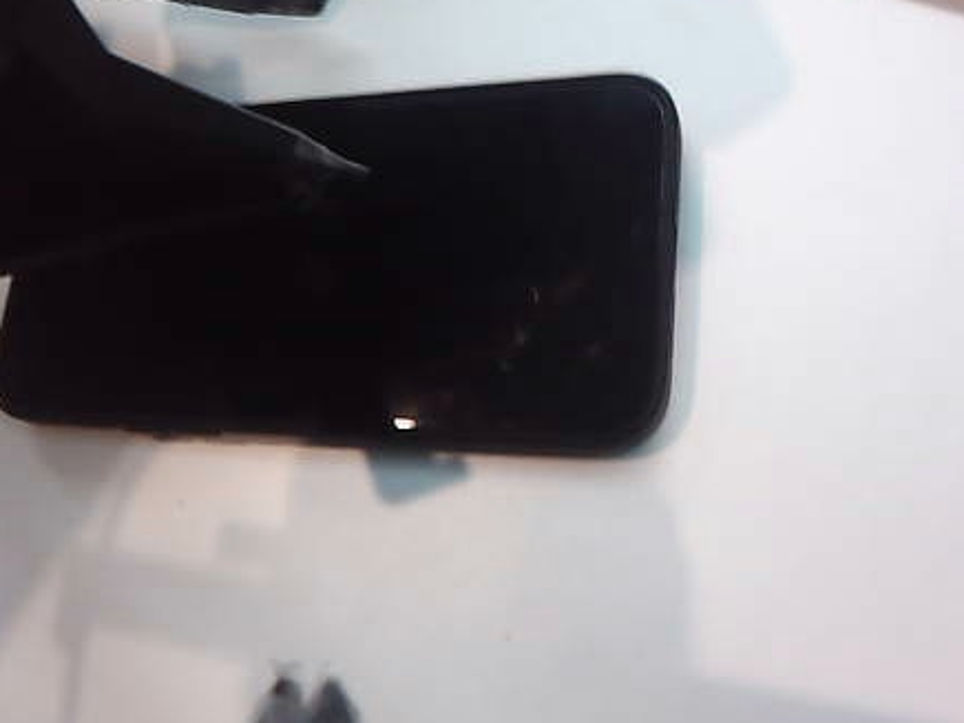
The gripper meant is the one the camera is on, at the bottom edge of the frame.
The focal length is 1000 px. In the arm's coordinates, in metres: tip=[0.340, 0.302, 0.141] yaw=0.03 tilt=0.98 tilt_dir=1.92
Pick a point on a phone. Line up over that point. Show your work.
Phone: pixel (474, 299)
Where the gripper would land: (586, 691)
Offset right in the image: about -0.018 m
Offset up in the image: about 0.075 m
Image right, in the arm's axes = (cos(yaw), sin(yaw)) = (cos(0.03), sin(0.03)) = (1.000, 0.030)
Image up, in the arm's axes = (-sin(yaw), cos(yaw)) = (-0.030, 1.000)
Move = offset right * image right + offset up * image up = -0.018 * (1.000, 0.030) + 0.075 * (-0.030, 1.000) = (-0.020, 0.074) m
Goal = tip + move = (0.340, 0.302) + (-0.020, 0.074) = (0.320, 0.376) m
Distance to move = sqrt((-0.020)^2 + 0.074^2) = 0.077 m
Lined up to begin with (within 0.02 m)? 0.077 >= 0.02, so no
